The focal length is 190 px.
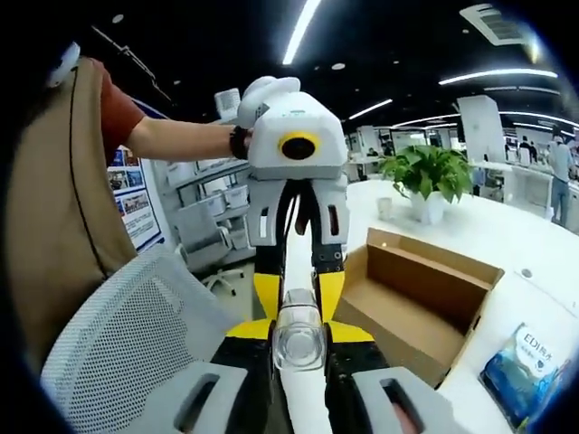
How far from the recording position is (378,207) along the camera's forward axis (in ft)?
2.503

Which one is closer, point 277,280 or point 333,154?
point 333,154

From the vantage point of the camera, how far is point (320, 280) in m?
0.141

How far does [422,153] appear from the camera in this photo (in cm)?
48.4

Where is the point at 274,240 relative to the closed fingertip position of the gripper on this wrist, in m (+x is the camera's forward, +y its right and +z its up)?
(0.028, -0.031, 0.049)

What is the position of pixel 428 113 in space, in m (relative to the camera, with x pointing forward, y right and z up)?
(3.818, 3.767, 3.496)

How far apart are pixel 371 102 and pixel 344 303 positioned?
551.4cm

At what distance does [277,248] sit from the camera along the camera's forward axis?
154 millimetres

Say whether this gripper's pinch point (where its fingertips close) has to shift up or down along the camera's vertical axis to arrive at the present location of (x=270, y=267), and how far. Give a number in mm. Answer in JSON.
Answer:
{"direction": "up", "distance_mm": 28}

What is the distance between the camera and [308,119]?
0.107m

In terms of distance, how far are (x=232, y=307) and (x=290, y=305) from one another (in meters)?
1.727

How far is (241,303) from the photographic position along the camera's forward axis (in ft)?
5.422

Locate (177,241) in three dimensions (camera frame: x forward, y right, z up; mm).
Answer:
(1919, -1424, -105)

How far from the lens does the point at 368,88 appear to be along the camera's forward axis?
326.0cm

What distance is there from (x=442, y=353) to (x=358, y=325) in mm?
156

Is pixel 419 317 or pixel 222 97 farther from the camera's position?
pixel 222 97

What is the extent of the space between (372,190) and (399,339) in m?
1.323

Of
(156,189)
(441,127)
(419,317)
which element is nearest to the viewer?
(419,317)

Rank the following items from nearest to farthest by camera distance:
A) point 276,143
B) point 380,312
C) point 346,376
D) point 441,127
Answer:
point 346,376, point 276,143, point 380,312, point 441,127

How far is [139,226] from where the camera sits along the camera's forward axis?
4.166 feet

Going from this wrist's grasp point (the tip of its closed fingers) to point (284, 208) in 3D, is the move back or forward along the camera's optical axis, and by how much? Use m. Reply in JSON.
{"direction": "forward", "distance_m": 0.042}

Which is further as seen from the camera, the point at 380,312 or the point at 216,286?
the point at 216,286

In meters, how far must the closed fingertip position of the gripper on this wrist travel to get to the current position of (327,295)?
0.017

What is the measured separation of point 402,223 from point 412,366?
1.991 feet

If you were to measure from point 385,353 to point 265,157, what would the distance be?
0.922 ft

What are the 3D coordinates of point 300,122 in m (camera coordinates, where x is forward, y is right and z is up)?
(0.107, 0.001, 0.070)

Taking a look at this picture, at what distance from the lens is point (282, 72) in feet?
8.181
